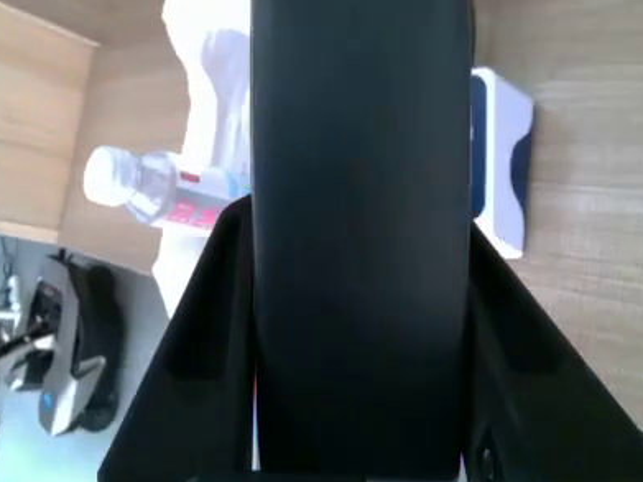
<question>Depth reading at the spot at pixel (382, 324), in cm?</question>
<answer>Along the camera's viewing axis, the spot at pixel (382, 324) is 8.7 centimetres out.</answer>
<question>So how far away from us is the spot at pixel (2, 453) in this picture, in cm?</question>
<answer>The z-distance from the camera to the spot at pixel (2, 453) is 253.8 centimetres.</answer>
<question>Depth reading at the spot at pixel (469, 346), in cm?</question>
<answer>The spot at pixel (469, 346) lies at roughly 9.1 centimetres from the camera.</answer>
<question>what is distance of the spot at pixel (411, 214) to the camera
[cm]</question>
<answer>By my estimate, the spot at pixel (411, 214) is 8.4 centimetres from the camera.</answer>
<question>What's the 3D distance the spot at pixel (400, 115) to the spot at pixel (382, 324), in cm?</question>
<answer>The real-world distance between the spot at pixel (400, 115) and the spot at pixel (382, 324) is approximately 3.3 centimetres.</answer>
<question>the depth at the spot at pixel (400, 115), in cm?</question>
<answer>The camera sees the spot at pixel (400, 115) at a depth of 8.2 centimetres.</answer>
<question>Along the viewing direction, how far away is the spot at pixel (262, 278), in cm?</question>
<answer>The camera is separated from the spot at pixel (262, 278) by 8.6 centimetres.</answer>
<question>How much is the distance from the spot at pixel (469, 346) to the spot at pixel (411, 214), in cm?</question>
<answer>The distance of the spot at pixel (469, 346) from the spot at pixel (411, 214) is about 2.5 centimetres.</answer>
